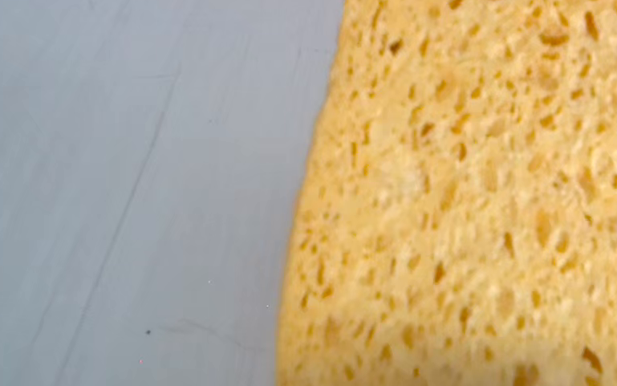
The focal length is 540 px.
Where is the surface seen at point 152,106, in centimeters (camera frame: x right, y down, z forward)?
(-4.4, -2.5, 18.7)

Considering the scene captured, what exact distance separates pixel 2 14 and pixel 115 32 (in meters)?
0.032

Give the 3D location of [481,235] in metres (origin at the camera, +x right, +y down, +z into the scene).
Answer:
(0.023, 0.005, 0.068)

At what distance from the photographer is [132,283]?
0.154 meters

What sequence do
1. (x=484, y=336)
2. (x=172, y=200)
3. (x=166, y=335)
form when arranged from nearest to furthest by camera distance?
(x=484, y=336) < (x=166, y=335) < (x=172, y=200)

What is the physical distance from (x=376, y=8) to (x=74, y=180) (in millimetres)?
115

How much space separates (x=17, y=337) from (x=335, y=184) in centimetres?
10.1

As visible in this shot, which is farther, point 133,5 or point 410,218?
point 133,5

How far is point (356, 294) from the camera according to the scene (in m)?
0.071

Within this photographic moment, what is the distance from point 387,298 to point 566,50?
1.63 inches

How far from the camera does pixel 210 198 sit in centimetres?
16.8

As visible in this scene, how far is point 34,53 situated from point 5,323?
0.084 metres

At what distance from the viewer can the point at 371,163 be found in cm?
7.4

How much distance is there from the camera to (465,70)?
74 mm

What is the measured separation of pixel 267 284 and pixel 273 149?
43 mm

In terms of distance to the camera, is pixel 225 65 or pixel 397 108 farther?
pixel 225 65

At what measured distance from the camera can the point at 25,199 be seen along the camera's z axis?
16.8 centimetres

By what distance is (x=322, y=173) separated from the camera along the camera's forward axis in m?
0.077

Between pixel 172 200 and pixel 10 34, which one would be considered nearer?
pixel 172 200

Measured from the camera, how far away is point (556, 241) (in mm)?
66

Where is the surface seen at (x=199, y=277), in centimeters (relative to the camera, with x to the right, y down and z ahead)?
(-2.5, 2.0, 15.5)

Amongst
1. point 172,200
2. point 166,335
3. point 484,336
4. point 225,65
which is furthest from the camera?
point 225,65

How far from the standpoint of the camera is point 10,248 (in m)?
0.160
